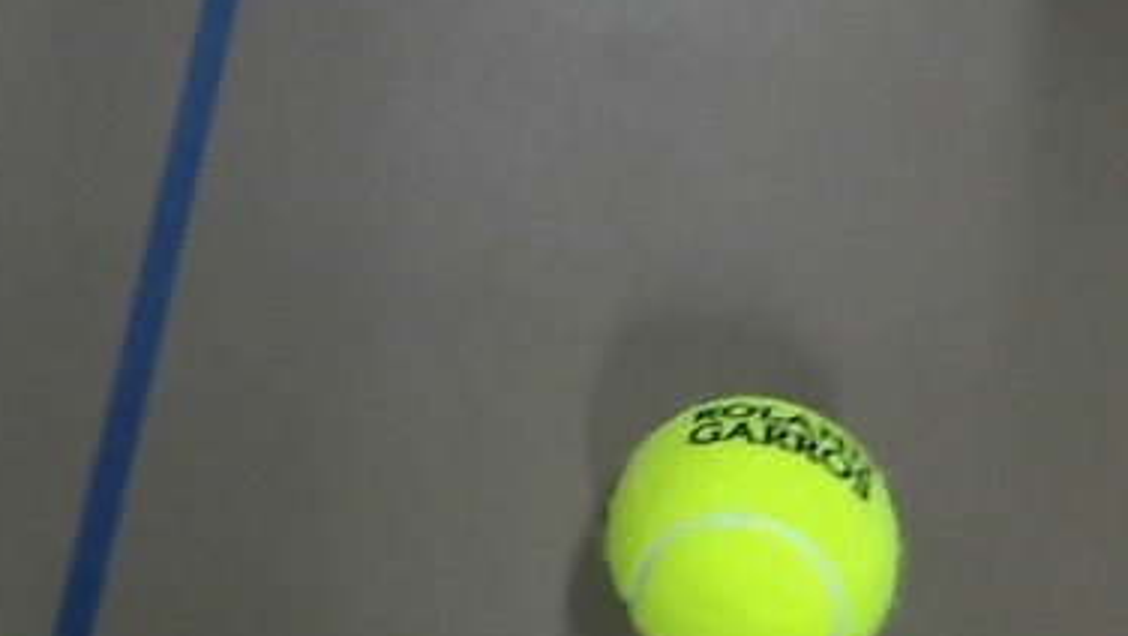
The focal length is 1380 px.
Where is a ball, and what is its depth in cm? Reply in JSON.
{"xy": [751, 511], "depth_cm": 31.0}
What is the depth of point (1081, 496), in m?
0.374
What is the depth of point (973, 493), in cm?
37.3
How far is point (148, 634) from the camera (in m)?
0.361
